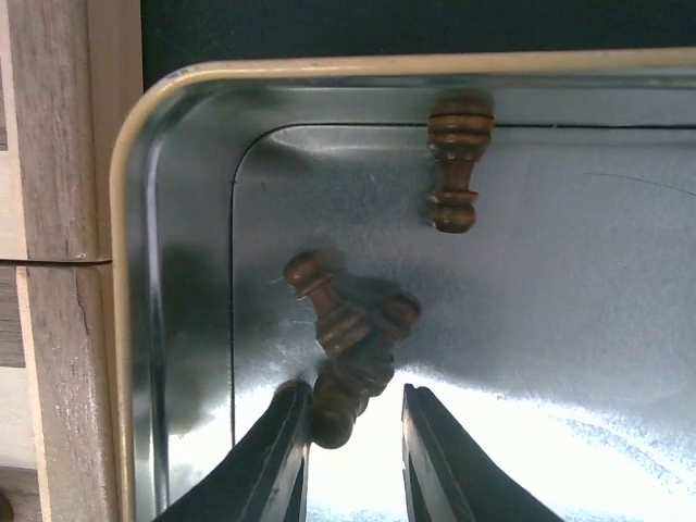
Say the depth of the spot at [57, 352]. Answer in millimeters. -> 111 mm
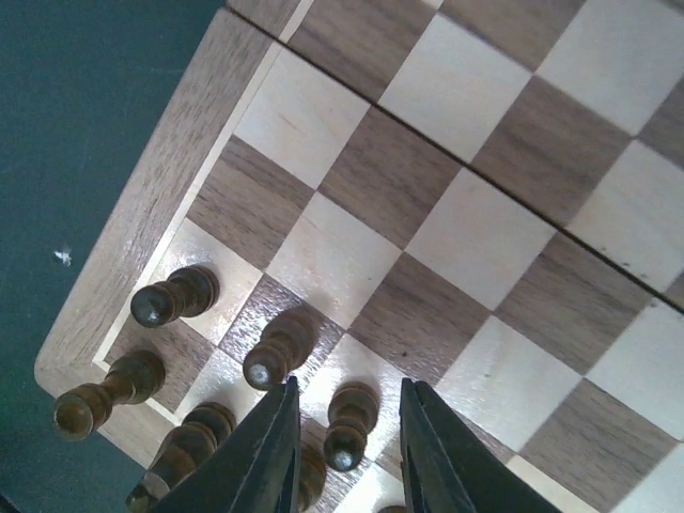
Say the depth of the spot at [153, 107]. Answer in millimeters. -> 155 mm
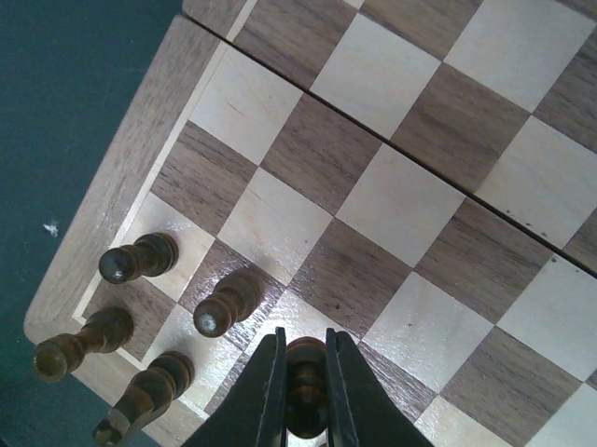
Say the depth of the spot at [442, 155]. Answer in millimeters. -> 113 mm
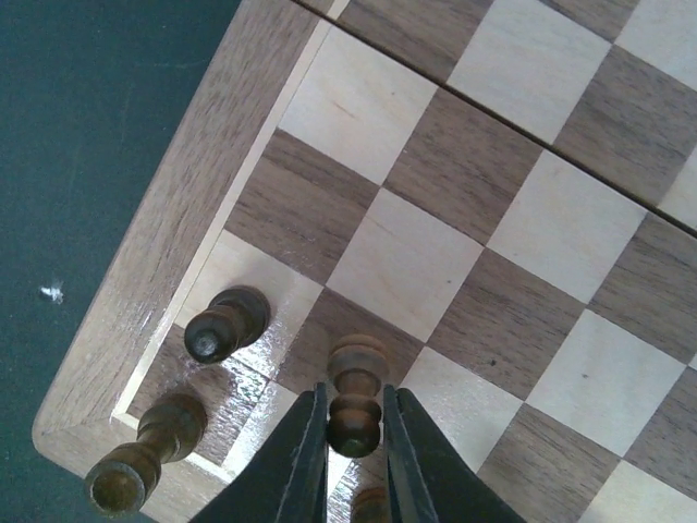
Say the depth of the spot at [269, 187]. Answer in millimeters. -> 111 mm
